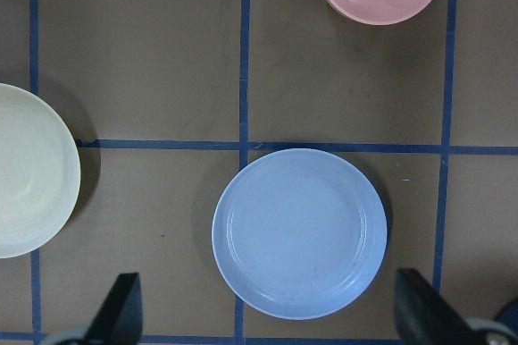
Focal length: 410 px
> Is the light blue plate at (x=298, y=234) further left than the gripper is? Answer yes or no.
no
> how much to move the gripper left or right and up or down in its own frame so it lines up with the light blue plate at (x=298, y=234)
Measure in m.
right: 0.063, down: 0.100
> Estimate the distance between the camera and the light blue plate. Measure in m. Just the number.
0.498
